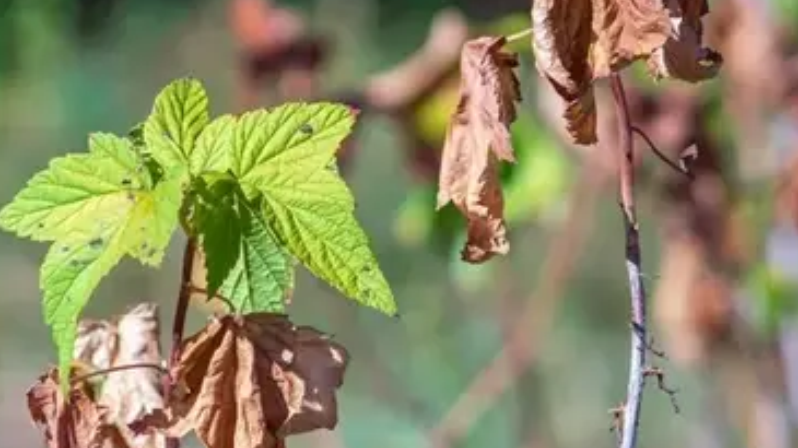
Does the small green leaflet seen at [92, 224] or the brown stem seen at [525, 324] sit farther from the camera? It's the brown stem.
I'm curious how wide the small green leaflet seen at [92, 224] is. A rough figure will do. Maybe 44 millimetres.
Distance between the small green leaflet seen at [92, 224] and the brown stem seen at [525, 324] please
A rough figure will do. 533 millimetres
